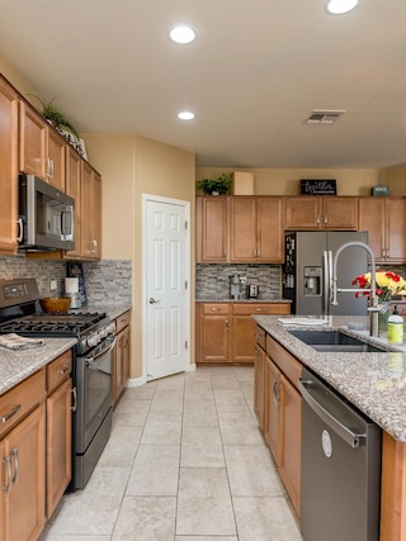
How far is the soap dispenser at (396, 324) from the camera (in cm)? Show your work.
Endpoints: (396, 305), (394, 344)
Physical size ≈ 19.3 cm
Size in the image = √((396 - 394)² + (344 - 305)²) = 39 px
Focal length ≈ 360 px
Depth = focal length × physical size / size in the image = 360 × 19.3 / 39 = 178.2 cm
